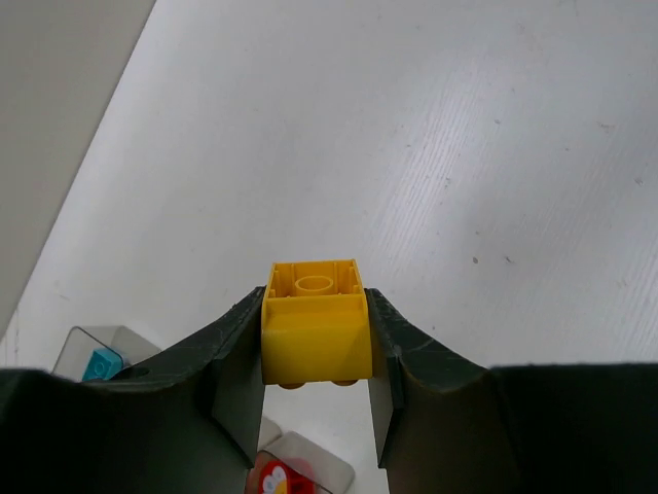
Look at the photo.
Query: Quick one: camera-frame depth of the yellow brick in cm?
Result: about 11.2 cm
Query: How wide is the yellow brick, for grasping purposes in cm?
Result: about 3.0 cm
